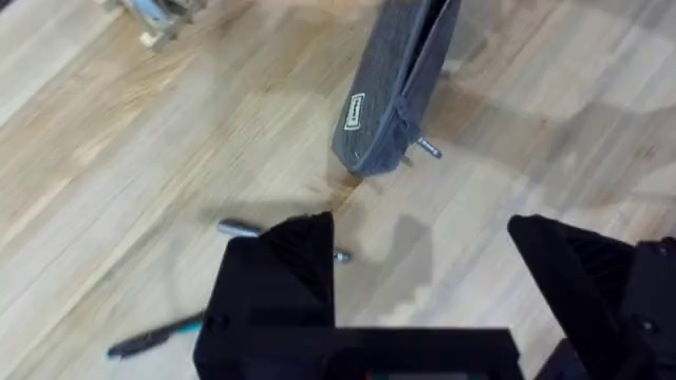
Tell me the distance from the viewpoint to point (x=344, y=19).
Options: 17.6 inches | 9.5 inches | 5.1 inches

17.6 inches

Which is at a greater distance from the camera, point (x=287, y=243) or point (x=312, y=53)?
Options: point (x=312, y=53) | point (x=287, y=243)

point (x=312, y=53)

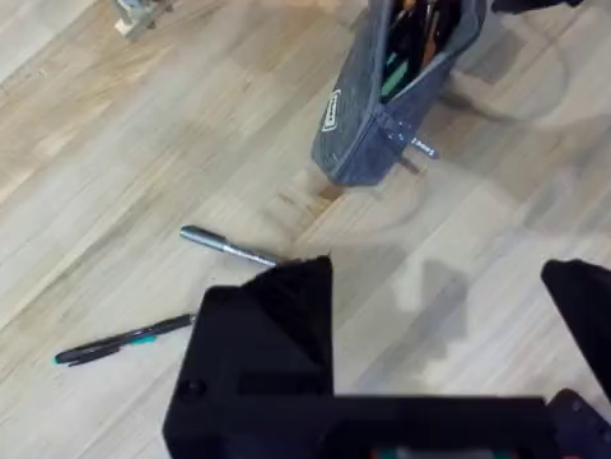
Tell me the distance from the viewpoint to point (x=107, y=51).
Options: 37.2 inches | 19.1 inches

19.1 inches

Which is at a greater distance from the camera, point (x=66, y=251) or point (x=371, y=126)?
Options: point (x=66, y=251) | point (x=371, y=126)

point (x=66, y=251)

